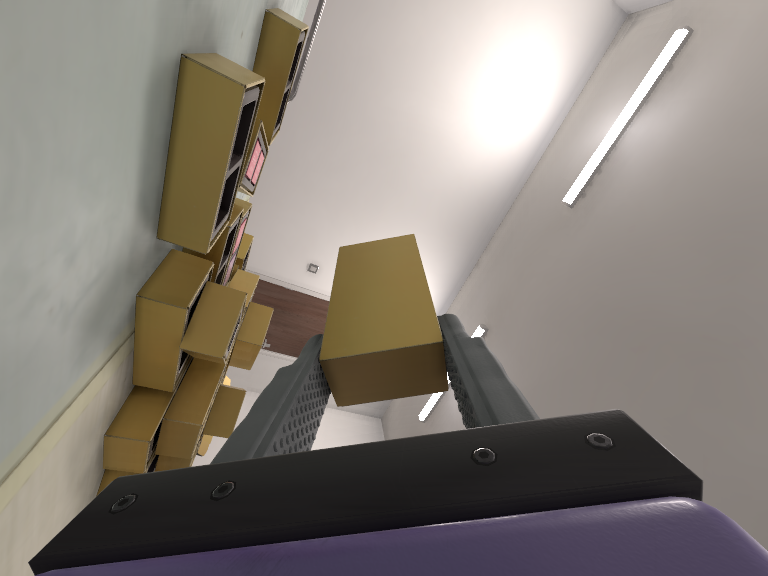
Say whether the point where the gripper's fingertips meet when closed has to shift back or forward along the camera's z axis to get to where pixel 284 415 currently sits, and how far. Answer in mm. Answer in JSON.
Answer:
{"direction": "back", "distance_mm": 74}

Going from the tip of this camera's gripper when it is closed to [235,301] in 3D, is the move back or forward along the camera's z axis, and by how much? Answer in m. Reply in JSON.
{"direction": "forward", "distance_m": 0.108}

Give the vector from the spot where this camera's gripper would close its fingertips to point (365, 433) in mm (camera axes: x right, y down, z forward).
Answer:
(-221, 1696, 3809)

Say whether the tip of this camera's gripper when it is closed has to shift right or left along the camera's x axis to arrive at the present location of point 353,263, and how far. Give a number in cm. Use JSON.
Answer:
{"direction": "left", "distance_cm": 2.2}

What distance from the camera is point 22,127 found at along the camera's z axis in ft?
0.328

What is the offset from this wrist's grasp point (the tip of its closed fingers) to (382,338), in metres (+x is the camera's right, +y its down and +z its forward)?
(-0.002, -0.007, -0.025)

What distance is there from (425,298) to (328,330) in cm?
5.3

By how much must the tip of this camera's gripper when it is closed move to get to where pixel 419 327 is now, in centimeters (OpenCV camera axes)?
(1.6, -1.2, -2.3)

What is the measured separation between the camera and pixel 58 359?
0.543 ft

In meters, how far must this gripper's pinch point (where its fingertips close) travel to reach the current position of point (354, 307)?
0.027

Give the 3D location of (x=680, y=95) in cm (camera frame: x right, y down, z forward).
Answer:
(177.8, -115.4, 201.7)

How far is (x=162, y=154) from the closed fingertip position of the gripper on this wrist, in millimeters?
174

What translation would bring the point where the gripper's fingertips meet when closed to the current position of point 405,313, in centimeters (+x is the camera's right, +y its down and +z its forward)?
(1.0, -1.8, -1.2)

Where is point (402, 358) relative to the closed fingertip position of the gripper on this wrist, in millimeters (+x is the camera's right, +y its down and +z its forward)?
(8, 1, -29)

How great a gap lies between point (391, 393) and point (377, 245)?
114 millimetres

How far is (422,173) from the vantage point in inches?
116.25

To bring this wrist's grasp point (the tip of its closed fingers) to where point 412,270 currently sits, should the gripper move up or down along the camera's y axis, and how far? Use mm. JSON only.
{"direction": "up", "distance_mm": 42}

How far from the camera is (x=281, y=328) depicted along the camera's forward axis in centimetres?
347.0

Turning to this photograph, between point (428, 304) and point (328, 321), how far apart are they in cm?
5.3

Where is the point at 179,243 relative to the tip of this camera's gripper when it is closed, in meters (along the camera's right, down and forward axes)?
(-0.148, -0.063, 0.059)
